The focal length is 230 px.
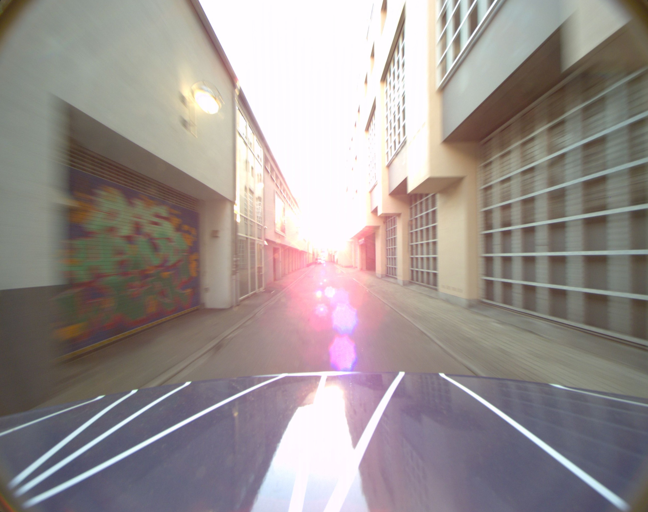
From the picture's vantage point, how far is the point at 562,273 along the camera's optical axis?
4.09m

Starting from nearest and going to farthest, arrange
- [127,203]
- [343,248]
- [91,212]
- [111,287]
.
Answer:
[91,212], [111,287], [127,203], [343,248]

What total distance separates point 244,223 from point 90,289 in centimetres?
533

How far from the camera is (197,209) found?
7.06 metres

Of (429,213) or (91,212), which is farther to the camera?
(429,213)

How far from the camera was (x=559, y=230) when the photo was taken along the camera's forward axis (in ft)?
13.3

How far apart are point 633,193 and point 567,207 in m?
0.88

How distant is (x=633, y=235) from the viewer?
3158 millimetres

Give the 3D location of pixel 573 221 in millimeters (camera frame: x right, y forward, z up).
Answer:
(4147, 3804, 614)

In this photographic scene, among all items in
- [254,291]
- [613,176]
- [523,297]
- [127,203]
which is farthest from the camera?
[254,291]

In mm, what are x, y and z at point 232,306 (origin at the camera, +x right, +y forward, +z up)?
(-2911, 7175, -1511)

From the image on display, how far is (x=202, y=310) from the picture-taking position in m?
6.90

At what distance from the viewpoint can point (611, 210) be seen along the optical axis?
11.2 feet

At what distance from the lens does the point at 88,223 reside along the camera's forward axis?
3757mm

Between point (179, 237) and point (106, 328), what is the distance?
107 inches

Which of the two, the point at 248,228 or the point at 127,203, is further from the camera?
the point at 248,228

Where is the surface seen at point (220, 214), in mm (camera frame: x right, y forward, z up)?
(-3206, 6975, 1363)

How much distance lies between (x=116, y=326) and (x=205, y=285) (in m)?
2.87

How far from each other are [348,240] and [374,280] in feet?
52.0

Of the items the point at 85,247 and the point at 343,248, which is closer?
the point at 85,247

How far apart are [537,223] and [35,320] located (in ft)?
25.4

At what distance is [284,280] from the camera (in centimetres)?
1733

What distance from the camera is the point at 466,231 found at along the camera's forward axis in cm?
612
